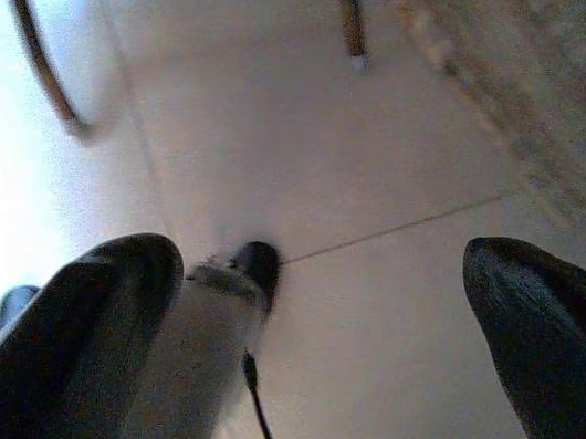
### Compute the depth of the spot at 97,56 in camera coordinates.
0.606 m.

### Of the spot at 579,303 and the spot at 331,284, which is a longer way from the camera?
The spot at 331,284.

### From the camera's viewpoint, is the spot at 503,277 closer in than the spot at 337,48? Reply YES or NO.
YES.

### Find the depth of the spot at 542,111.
0.646 m.

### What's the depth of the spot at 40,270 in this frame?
0.606 m.

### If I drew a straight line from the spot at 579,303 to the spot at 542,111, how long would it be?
0.686 m.

